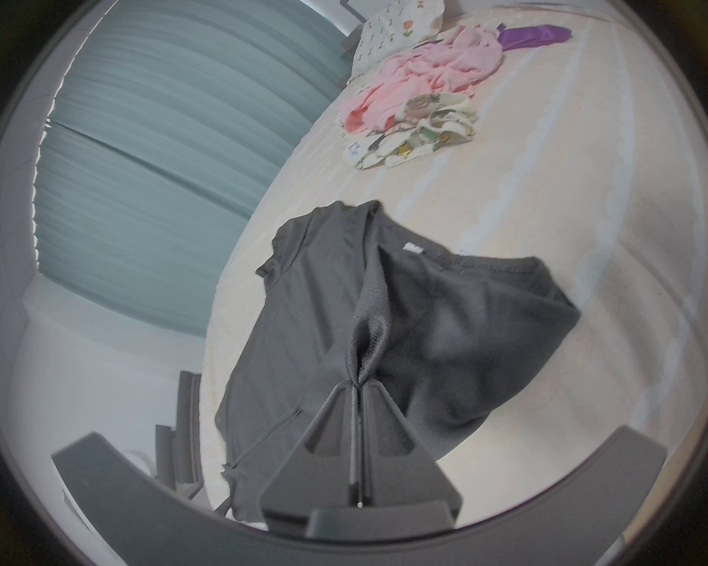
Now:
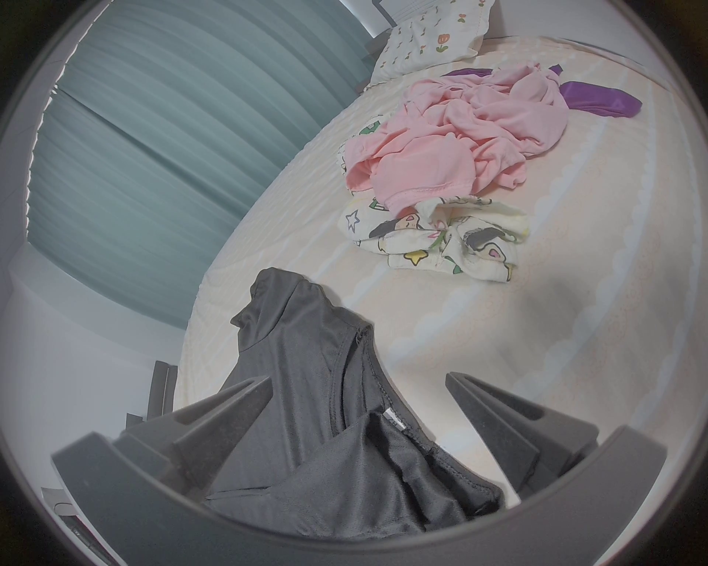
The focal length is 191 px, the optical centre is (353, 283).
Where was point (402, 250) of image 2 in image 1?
[393, 148]
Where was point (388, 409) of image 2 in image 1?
[407, 244]
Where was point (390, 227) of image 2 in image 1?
[381, 138]
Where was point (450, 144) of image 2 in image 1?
[412, 81]
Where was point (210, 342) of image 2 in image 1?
[235, 315]
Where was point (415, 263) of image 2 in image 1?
[405, 157]
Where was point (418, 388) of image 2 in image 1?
[426, 220]
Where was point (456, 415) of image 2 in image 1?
[462, 222]
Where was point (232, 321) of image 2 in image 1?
[257, 272]
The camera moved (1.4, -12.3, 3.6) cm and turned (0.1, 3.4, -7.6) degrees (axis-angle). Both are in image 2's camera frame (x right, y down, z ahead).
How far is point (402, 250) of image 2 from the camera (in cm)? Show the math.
Same point in image 1: (393, 148)
Lens distortion: too large to triangulate
Estimated depth ≈ 16.1 cm
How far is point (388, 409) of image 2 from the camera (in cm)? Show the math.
Same point in image 1: (407, 244)
Lens distortion: too large to triangulate
Estimated depth ≈ 12.8 cm
